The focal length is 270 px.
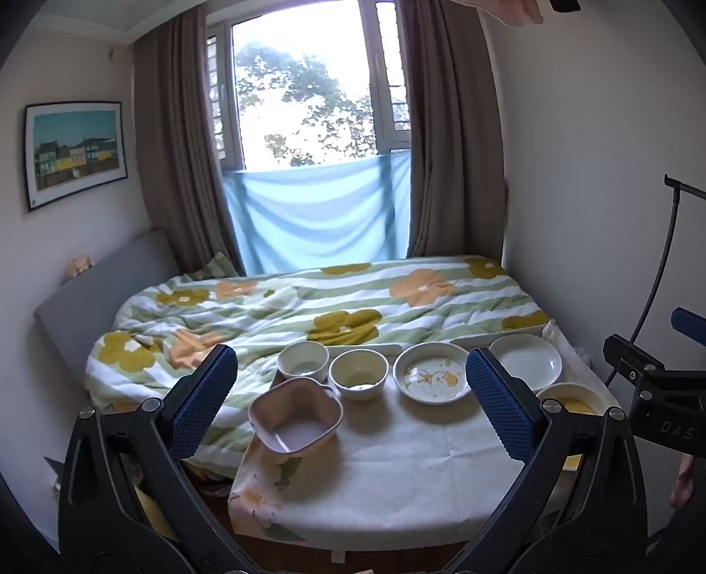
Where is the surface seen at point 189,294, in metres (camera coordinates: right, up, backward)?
(-0.828, -0.116, -1.176)

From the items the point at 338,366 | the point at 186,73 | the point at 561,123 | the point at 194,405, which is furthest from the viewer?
the point at 186,73

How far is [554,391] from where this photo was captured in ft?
1.200

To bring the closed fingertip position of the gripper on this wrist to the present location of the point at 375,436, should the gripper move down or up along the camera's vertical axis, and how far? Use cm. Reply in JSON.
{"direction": "down", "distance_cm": 23.9}

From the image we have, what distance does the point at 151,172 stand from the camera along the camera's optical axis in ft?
4.275

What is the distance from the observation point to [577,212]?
716mm

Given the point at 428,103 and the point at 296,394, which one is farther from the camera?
the point at 428,103

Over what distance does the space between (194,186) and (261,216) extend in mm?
483

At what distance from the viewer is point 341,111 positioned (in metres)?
1.427

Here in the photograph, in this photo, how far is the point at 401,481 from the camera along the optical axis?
0.999 feet

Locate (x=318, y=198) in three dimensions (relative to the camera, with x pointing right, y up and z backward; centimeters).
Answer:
(-20.7, 42.5, -152.7)

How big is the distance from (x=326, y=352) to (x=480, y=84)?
1.496 metres

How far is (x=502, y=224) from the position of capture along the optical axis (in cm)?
132.4

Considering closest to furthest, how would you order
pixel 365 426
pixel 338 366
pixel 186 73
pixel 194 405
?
pixel 194 405
pixel 365 426
pixel 338 366
pixel 186 73

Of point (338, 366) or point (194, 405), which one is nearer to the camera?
point (194, 405)

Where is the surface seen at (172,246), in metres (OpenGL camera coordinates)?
(-1.177, 0.161, -1.460)

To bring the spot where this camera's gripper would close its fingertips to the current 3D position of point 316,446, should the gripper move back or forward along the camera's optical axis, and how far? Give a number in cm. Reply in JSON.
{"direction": "forward", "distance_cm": 22.8}

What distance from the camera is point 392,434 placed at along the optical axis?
1.273ft

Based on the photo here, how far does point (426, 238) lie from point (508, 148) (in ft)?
2.238

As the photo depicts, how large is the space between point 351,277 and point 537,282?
2.940 ft

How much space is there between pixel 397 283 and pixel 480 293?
1.229 ft

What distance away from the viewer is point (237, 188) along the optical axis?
4.919 ft

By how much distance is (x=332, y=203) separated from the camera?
60.63 inches

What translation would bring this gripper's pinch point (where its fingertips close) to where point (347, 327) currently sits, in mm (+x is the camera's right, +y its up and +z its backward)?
(-25, -168, -843)

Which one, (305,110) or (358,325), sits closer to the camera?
(358,325)

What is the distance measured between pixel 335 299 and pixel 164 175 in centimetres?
135.7

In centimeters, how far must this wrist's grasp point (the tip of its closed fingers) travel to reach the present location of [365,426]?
36.2
